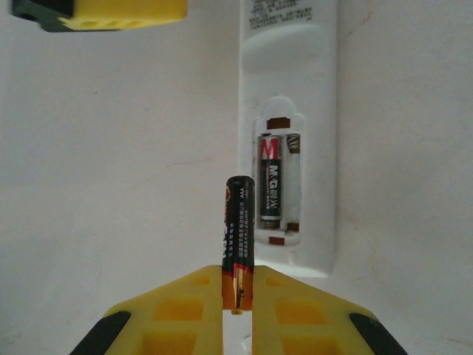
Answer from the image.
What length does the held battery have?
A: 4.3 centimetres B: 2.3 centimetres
A
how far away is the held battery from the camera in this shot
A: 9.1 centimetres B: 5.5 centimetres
A
